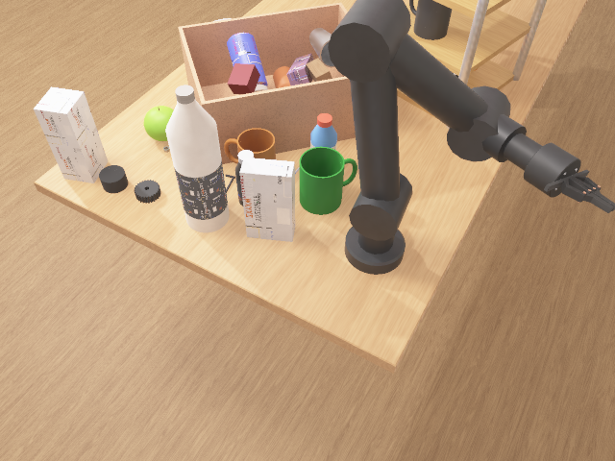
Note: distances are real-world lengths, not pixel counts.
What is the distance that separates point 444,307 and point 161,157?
1189 mm

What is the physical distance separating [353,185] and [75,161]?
1.916 ft

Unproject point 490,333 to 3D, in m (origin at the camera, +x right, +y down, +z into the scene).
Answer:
(0.630, 0.356, 1.963)

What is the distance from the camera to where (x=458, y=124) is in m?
0.908

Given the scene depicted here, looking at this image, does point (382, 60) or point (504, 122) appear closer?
point (382, 60)

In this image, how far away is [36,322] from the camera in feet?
6.477

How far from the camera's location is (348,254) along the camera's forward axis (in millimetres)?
1083

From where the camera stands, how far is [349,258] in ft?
3.567

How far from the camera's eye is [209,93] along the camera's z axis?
1430 mm

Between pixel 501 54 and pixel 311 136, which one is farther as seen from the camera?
pixel 501 54

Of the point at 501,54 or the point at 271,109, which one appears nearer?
the point at 271,109

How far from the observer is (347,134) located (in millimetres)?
1318

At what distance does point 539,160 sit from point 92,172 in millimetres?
881

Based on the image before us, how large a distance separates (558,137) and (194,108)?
2.163m

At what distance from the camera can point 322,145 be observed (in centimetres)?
116.7

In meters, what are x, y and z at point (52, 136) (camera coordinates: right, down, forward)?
(-0.510, -0.187, 1.141)

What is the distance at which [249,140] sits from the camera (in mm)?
1219
